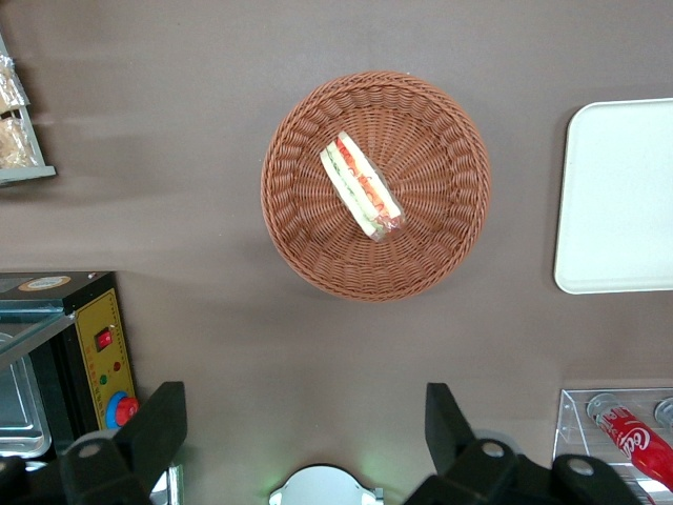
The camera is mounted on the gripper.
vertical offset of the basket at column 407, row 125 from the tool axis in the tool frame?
16.2 cm up

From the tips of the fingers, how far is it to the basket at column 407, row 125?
around 44.8 cm

